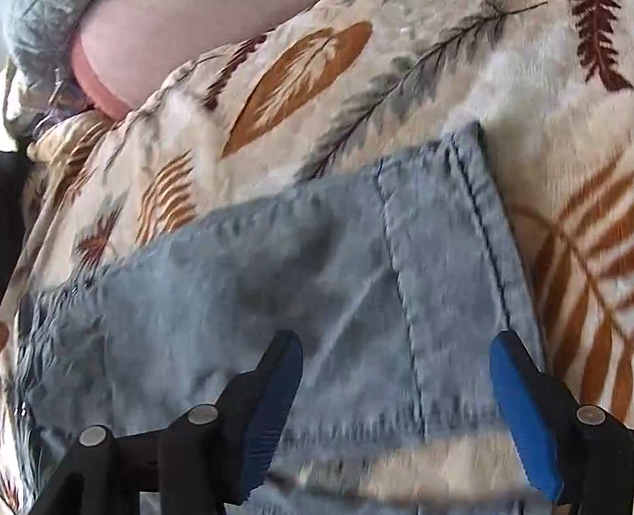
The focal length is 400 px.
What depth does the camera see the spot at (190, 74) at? 46.7 centimetres
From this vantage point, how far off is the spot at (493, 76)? 22.2 centimetres
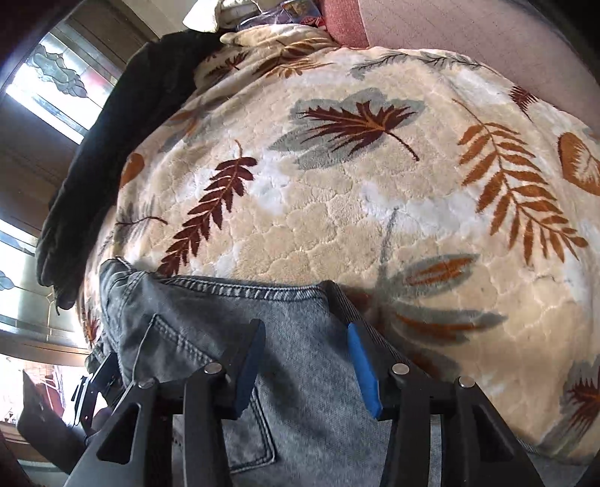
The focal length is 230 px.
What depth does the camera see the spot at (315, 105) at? 22.1 centimetres
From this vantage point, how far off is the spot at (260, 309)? 15.7 centimetres
